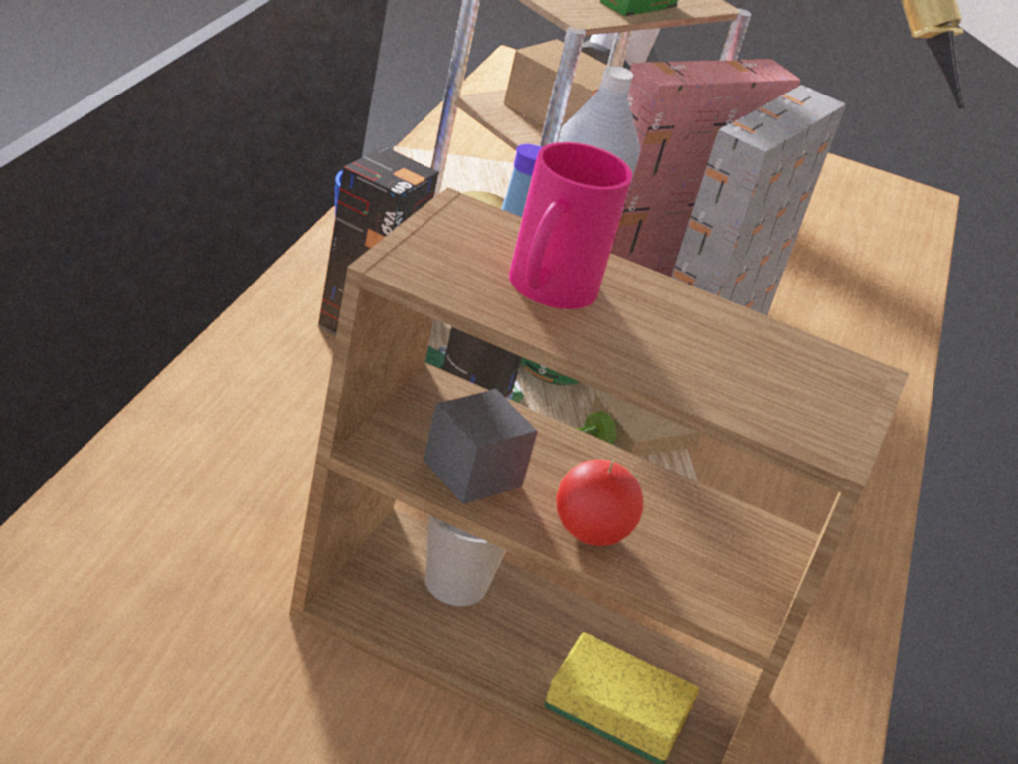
[request] Report the depth value at the mug seen at (569, 225). Reply in plain English.
[reply] The depth at the mug seen at (569, 225) is 3.2 feet.
[request] Is the box seen at (757, 198) or is the cube seen at (479, 446) the farther one from the camera? Reply in plain English.
[reply] Measured from the camera, the farther of the box seen at (757, 198) and the cube seen at (479, 446) is the box.
[request] Which is closer to where the photo was taken from, the sponge seen at (621, 698) or the surface at (643, 169)? Reply in plain English.
[reply] In the comparison between the sponge seen at (621, 698) and the surface at (643, 169), the closer to the camera is the sponge seen at (621, 698).
[request] How far is the surface at (456, 359) to the mug seen at (569, 225)? Reply in plain English.
[reply] distance from the surface at (456, 359) to the mug seen at (569, 225) is roughly 1.5 feet
[request] How far off is the surface at (649, 113) from whoever took this picture? Reply in plain English.
[reply] The picture puts the surface at (649, 113) at a depth of 5.1 feet.
[request] nearer the camera? the surface at (456, 359) or the surface at (583, 563)
Reply in plain English.
[reply] Between the surface at (456, 359) and the surface at (583, 563), the one more in the foreground is the surface at (583, 563).
